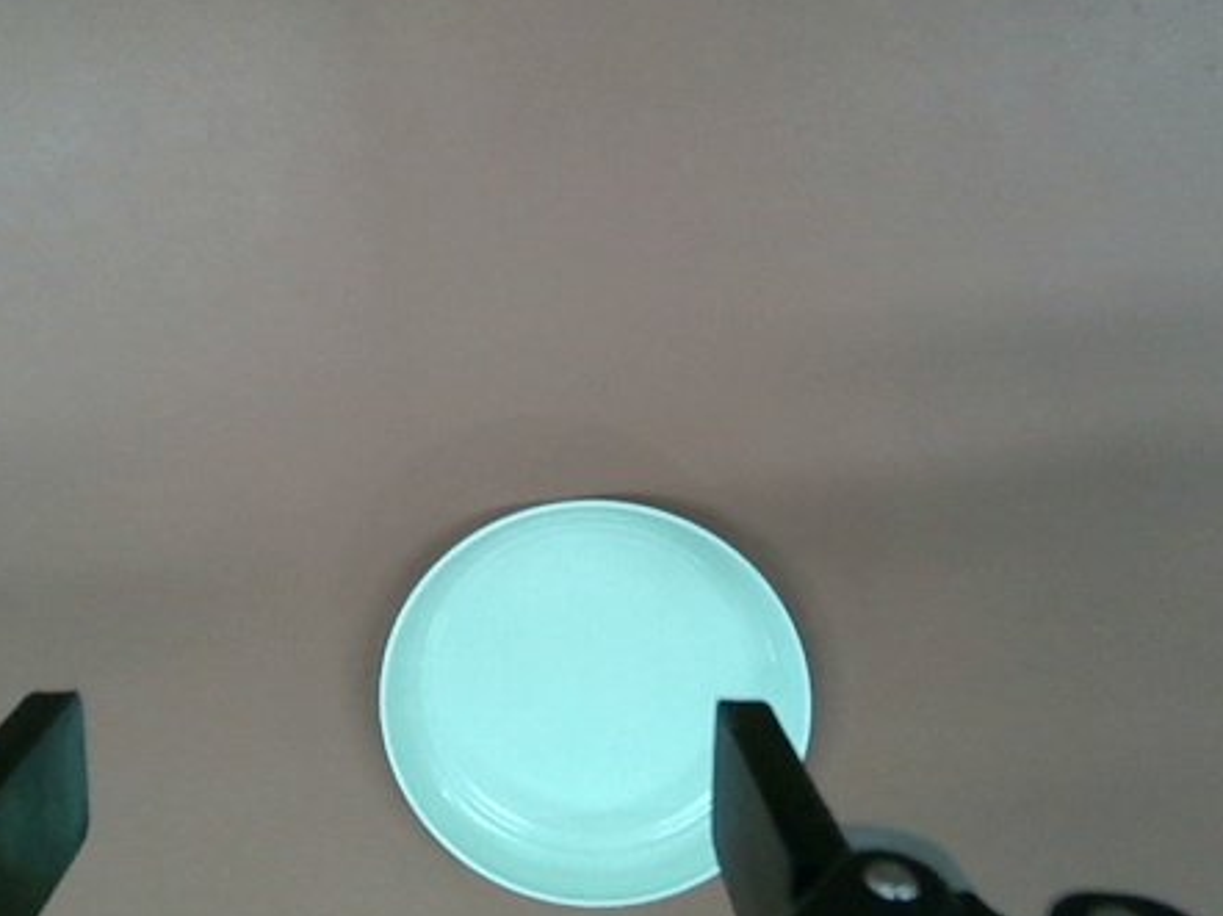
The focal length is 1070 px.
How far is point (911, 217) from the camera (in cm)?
47.8
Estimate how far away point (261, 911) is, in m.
0.544
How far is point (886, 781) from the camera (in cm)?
51.0
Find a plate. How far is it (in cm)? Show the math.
Position in the image: (563, 660)
Edges: (468, 862), (710, 532)
Span in pixels = sqrt((710 - 468)^2 + (862 - 532)^2) = 409 px
Actual span ≈ 19.9 cm
Depth = focal length * actual span / span in pixels = 1070 * 19.9 / 409 = 52.1 cm
